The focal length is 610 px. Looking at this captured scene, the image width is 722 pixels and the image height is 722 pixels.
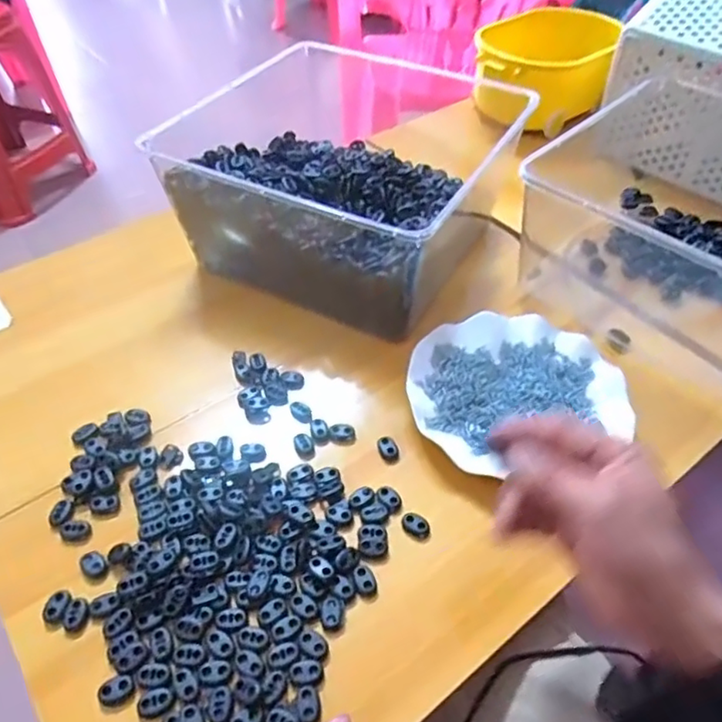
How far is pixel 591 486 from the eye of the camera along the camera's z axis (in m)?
0.321

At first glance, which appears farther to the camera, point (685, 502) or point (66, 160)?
point (66, 160)

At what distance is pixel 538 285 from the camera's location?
628 millimetres

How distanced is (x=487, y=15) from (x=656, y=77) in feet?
2.165

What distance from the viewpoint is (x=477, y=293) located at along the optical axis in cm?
70.5

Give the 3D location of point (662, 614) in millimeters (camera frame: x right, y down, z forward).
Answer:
(151, 127, 305)

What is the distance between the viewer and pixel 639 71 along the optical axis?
726mm

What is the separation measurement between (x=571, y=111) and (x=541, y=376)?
47.0cm

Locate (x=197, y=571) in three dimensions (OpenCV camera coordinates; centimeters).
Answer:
(-11.5, 14.8, 42.6)

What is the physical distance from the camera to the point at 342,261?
54.9 cm

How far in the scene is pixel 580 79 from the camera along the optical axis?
786 millimetres

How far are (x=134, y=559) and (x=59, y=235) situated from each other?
1.442m

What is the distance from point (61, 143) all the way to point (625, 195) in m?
1.515

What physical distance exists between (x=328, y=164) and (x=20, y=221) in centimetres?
121.8

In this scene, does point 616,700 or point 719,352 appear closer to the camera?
point 616,700

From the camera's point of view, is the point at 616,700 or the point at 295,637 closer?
the point at 616,700

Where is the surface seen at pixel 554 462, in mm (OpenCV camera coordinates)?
(108, 57, 339)

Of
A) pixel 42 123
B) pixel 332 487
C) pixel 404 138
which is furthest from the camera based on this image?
pixel 42 123

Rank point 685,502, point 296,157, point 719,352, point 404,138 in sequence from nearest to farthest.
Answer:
point 719,352 < point 296,157 < point 404,138 < point 685,502

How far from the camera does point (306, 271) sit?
22.22 inches

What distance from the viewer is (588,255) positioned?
680 mm

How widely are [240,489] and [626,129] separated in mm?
662

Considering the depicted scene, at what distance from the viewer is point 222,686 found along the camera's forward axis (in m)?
0.379
